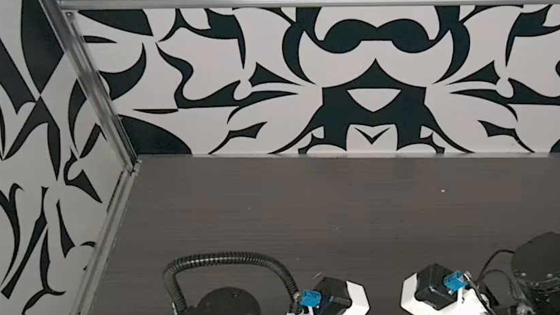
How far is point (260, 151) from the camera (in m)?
1.26
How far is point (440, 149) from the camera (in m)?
1.27
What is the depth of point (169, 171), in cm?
121.4
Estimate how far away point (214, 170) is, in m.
1.25
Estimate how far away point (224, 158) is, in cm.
125.3
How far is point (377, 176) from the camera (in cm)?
122.8
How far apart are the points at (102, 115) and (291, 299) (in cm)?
89.1
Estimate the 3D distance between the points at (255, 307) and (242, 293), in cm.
1.9
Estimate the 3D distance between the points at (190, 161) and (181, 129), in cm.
9.0
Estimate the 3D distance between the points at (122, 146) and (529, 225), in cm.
95.6
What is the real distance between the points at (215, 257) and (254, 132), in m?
0.87
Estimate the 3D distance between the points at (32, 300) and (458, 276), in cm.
81.5
